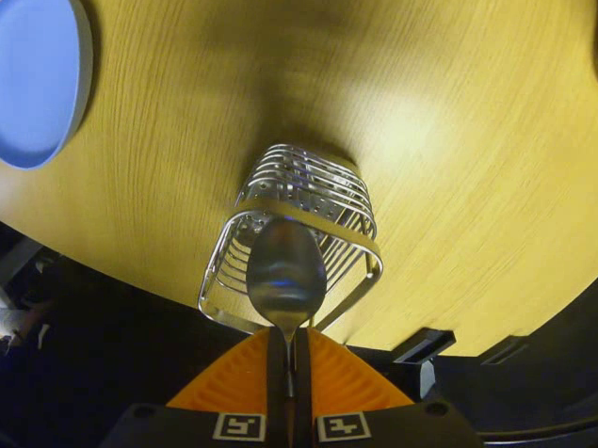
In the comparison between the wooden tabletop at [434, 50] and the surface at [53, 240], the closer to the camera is the wooden tabletop at [434, 50].
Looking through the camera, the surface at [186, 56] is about 16.7 centimetres away.
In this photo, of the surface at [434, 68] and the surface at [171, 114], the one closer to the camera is the surface at [434, 68].
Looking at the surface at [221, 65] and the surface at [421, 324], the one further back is the surface at [421, 324].
